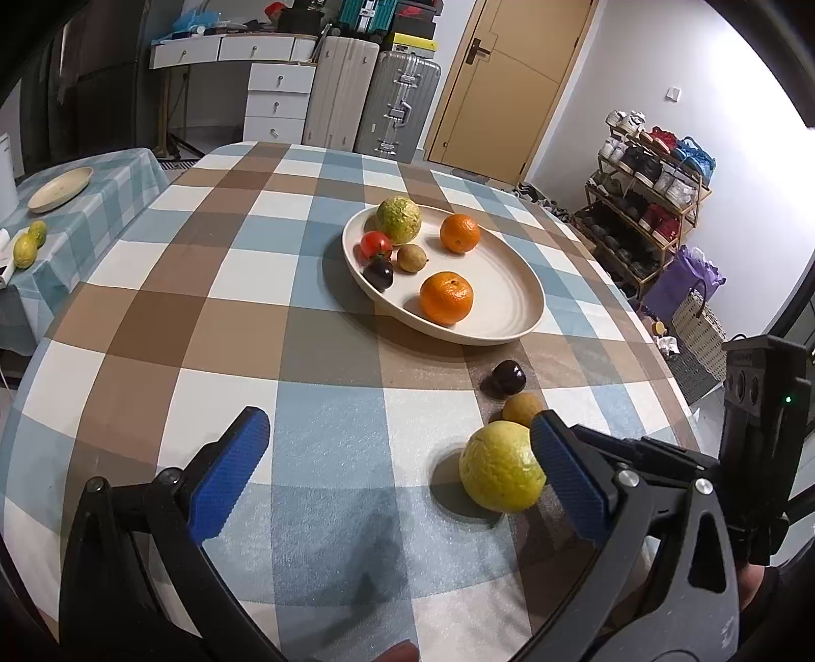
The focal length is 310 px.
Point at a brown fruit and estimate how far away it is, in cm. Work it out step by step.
Location: (411, 257)
Opposite edges: (397, 252), (425, 266)
Span in pixels = √((425 - 397)² + (266 - 252)²) = 31 px
Real span ≈ 3.1 cm
Depth = focal length · real span / span in pixels = 310 · 3.1 / 31 = 31.0 cm
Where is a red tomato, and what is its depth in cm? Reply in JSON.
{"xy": [376, 245], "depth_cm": 30.0}
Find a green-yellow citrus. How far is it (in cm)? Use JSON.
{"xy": [399, 220], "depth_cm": 32.0}
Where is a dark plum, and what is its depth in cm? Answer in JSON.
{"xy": [380, 274], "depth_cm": 27.8}
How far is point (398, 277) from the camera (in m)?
0.31
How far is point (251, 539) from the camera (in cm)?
12.5
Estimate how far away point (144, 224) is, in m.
0.27
